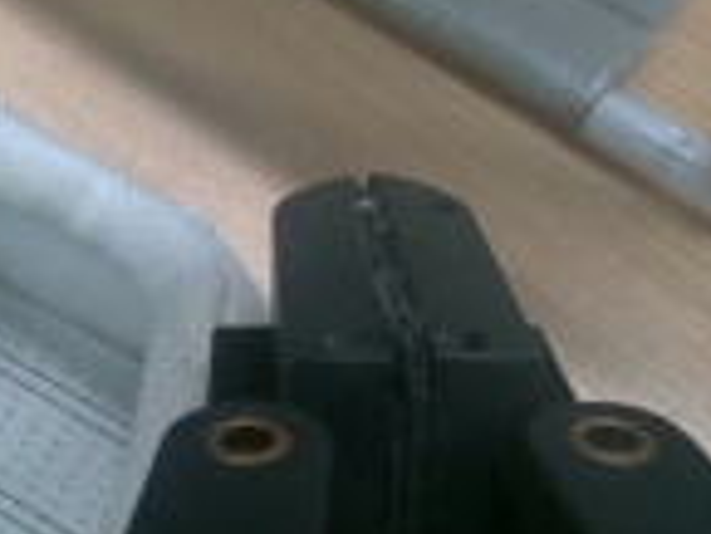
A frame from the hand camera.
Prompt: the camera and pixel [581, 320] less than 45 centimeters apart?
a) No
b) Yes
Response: b)

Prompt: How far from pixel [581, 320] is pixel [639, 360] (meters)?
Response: 0.012 meters

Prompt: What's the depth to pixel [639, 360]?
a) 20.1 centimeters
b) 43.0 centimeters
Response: a)

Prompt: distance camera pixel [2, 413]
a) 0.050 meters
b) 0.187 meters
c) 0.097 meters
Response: b)

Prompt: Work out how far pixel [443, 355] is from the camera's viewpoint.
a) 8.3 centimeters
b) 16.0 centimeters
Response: a)

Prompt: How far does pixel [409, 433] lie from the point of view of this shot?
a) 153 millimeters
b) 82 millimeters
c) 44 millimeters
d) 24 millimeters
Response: b)

